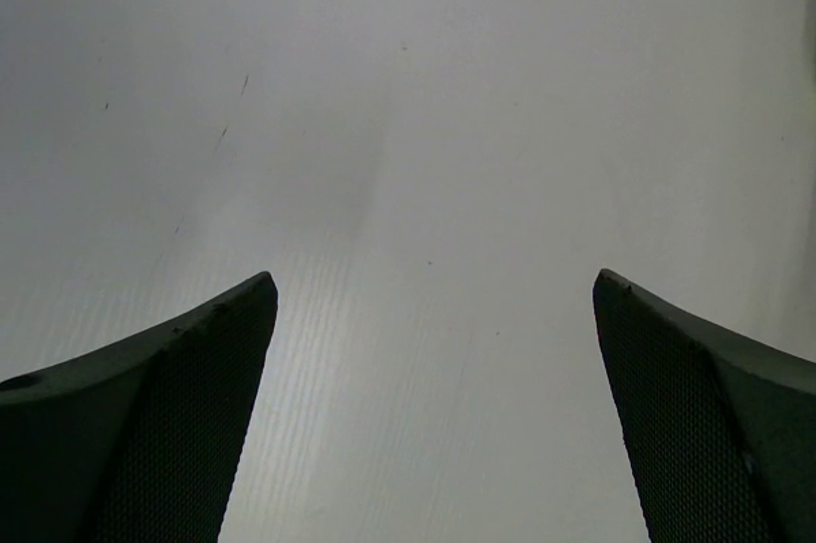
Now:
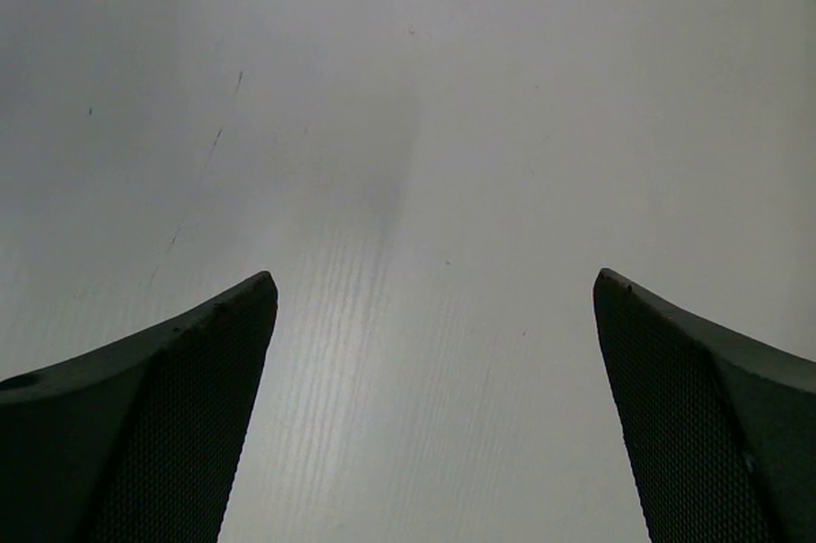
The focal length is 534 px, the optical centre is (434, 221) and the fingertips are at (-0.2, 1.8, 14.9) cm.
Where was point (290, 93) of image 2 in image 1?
[291, 98]
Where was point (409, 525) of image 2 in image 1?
[385, 512]
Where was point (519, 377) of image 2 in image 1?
[493, 374]
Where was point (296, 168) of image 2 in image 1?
[292, 168]
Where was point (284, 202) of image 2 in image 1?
[280, 200]
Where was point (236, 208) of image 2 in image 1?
[235, 205]
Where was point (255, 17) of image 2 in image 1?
[261, 26]
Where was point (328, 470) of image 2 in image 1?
[312, 455]
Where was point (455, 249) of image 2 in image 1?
[434, 251]
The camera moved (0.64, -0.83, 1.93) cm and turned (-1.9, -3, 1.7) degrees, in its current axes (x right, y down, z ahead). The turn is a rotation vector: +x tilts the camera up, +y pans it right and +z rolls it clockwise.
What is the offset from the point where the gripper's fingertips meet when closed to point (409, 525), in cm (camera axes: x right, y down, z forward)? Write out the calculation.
Same point in image 1: (385, 512)
Lens distortion: small
Corrected for the turn = (385, 512) rotated by (1.9, 3, -1.7) degrees = (422, 489)
Disparity in y = 489 - 525 = -36 px
Pixels from centre = 489 - 221 = 268 px
Depth = (focal length * move down - pixels from centre * move ahead) / disparity = (534 * (-0.83) - 268 * 1.93) / (-36) = (-443.22 - 517.24) / (-36) = -960.46 / (-36) = 26.7 cm
Right of the camera: about -1.2 cm
Down from the camera: about 15.4 cm
From the fingertips = (right, down, depth) - fingertips = (-1.2, 15.4, 26.7) - (-0.2, 1.8, 14.9) = (-1.0, 13.6, 11.8) cm
Is that point where the fingertips would close? no
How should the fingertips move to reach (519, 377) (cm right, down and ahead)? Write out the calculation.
Same point in image 1: (493, 374)
Lens distortion: small
Corrected for the turn = (493, 374) rotated by (1.9, 3, -1.7) degrees = (525, 354)
Disparity in y = 354 - 377 = -23 px
Pixels from centre = 354 - 221 = 133 px
Depth = (focal length * move down - pixels from centre * move ahead) / disparity = (534 * (-0.83) - 133 * 1.93) / (-23) = (-443.22 - 256.69) / (-23) = -699.91 / (-23) = 30.4 cm
Right of the camera = (x - centre x) * depth / focal length = (519 - 434) * 30.4 / 534 = 4.8 cm
Down from the camera = (y - centre y) * depth / focal length = (377 - 221) * 30.4 / 534 = 8.9 cm
From the fingertips = (right, down, depth) - fingertips = (4.8, 8.9, 30.4) - (-0.2, 1.8, 14.9) = (5.0, 7.1, 15.5) cm
Is that point where the fingertips would close? no
